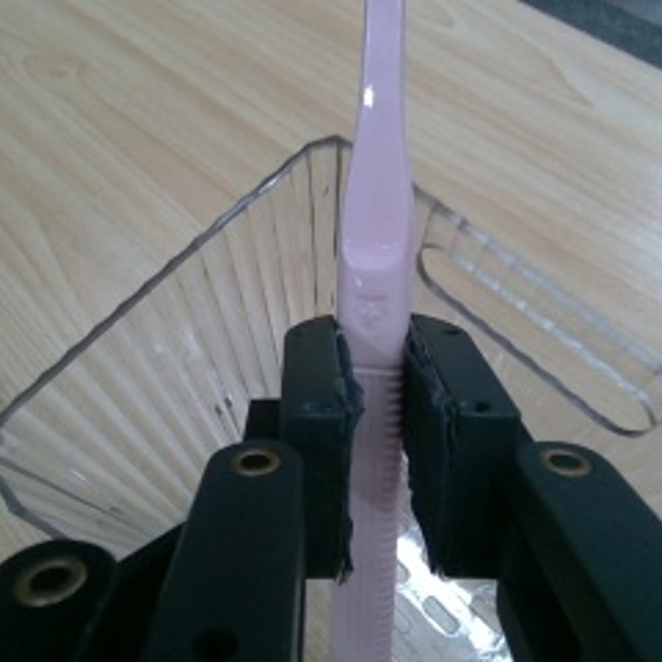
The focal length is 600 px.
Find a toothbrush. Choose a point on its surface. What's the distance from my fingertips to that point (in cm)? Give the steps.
Where the fingertips would meet: at (366, 365), depth ≈ 11.2 cm
Toothbrush: at (373, 268), depth ≈ 9.3 cm
Ahead = object depth - fingertip depth = 9.3 - 11.2 = -1.9 cm
Right of the fingertips ≈ 0.0 cm
Down from the fingertips ≈ -1.6 cm
Total distance = √(ahead² + right² + down²) = √((-1.9)² + 0.0² + (-1.6)²) = 2.5 cm
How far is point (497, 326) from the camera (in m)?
0.232
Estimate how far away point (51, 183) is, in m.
0.267
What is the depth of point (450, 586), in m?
0.187
